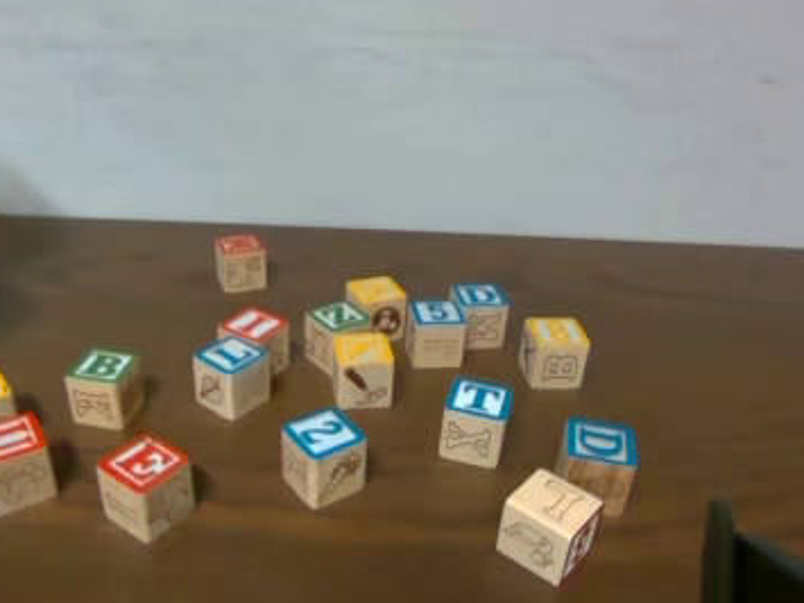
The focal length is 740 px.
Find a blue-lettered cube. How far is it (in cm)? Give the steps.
Pixel: (324, 440)
Opposite edges: (323, 411), (323, 504)
Size in pixels = 504 − 411 = 93 px
True size ≈ 4.3 cm
Distance from the camera = focal length × true size ÷ size in pixels = 740 × 4.3 ÷ 93 = 34.2 cm
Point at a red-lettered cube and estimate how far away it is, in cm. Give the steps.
Pixel: (143, 472)
Opposite edges: (108, 512), (187, 459)
Size in pixels = √((187 − 108)² + (512 − 459)²) = 95 px
True size ≈ 4.3 cm
Distance from the camera = focal length × true size ÷ size in pixels = 740 × 4.3 ÷ 95 = 33.5 cm
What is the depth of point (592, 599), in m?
0.299
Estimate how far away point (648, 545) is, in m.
0.326
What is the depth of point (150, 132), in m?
0.590
